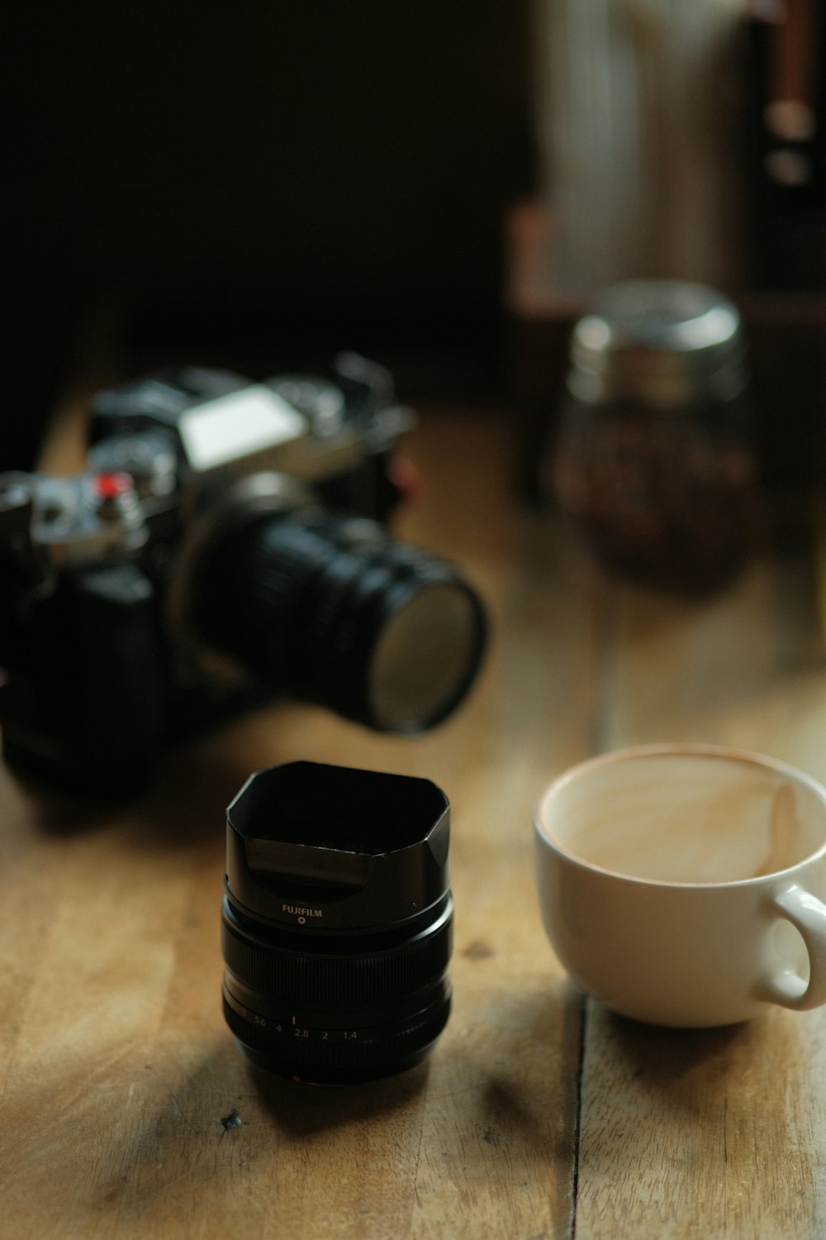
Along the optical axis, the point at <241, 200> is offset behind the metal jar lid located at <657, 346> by 30 cm.
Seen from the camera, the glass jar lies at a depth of 89 cm.
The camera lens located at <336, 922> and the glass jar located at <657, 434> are 35 cm apart.
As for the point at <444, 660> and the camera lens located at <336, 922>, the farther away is the point at <444, 660>.
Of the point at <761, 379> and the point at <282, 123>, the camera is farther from the point at <282, 123>.
